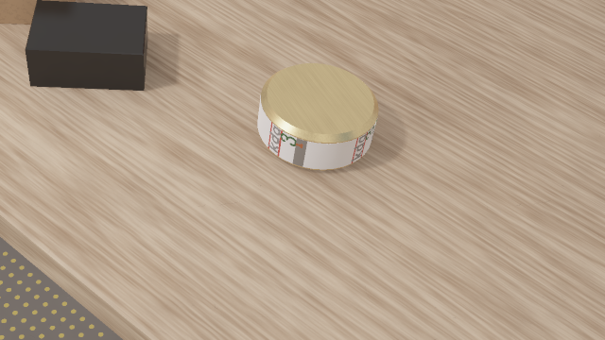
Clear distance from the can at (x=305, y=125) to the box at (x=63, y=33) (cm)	8.9
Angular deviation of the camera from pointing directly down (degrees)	45
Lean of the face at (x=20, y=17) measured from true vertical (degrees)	0
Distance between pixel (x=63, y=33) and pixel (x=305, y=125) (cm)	19.2
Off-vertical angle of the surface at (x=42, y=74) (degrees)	0
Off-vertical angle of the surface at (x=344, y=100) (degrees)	90
